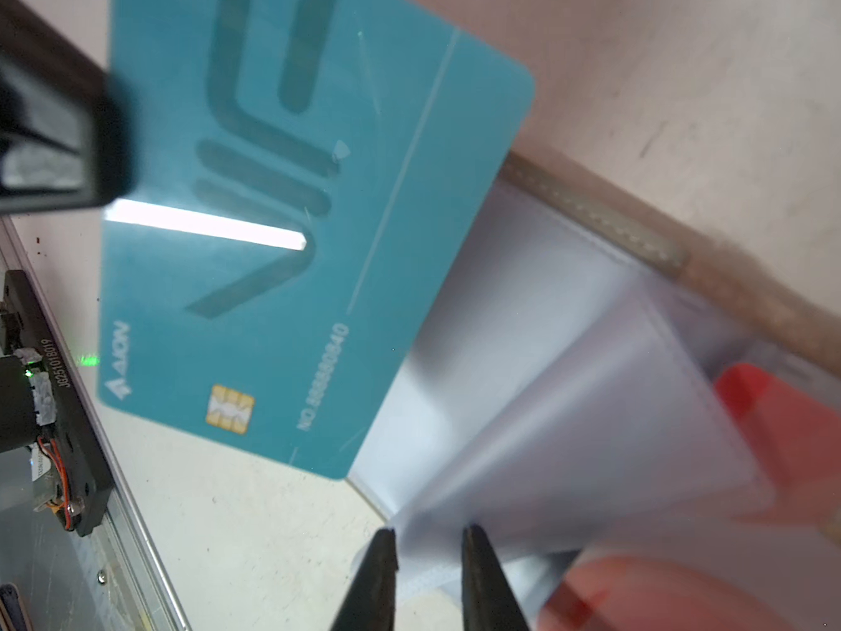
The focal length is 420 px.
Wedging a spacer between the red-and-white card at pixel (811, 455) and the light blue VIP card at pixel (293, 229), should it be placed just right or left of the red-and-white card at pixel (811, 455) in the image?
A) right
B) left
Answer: B
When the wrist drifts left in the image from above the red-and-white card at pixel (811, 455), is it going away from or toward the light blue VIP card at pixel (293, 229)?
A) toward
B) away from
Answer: A
